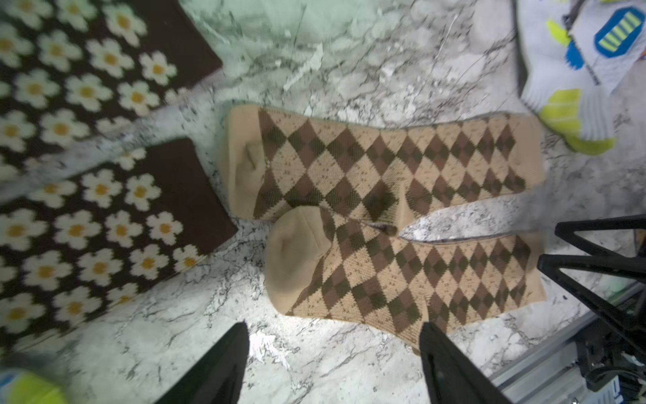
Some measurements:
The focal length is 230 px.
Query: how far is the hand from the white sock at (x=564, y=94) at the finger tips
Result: approximately 32.8 centimeters
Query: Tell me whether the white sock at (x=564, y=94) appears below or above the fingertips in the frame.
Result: above
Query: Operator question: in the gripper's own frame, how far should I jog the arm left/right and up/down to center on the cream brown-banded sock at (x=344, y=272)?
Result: right by 1.2 centimeters, then down by 3.8 centimeters
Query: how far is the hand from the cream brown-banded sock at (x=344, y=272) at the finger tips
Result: approximately 8.6 centimeters
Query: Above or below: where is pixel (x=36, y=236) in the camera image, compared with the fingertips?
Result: above
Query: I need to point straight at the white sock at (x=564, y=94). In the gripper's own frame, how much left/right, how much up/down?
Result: right by 24.8 centimeters, then up by 7.9 centimeters
